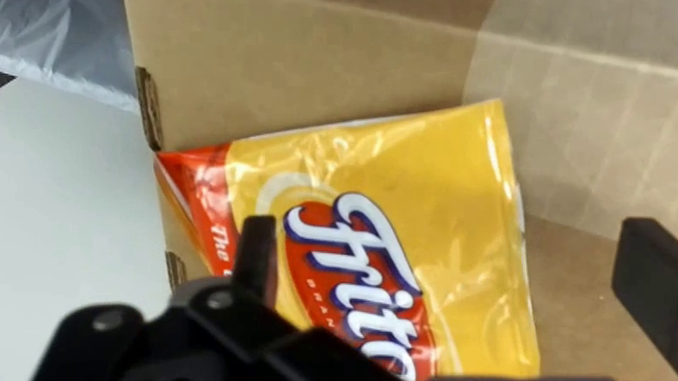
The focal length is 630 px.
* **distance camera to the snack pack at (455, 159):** 19 cm
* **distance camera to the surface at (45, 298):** 71 cm
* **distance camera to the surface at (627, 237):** 16 cm
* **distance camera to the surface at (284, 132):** 22 cm
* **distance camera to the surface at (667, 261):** 14 cm
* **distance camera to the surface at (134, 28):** 23 cm
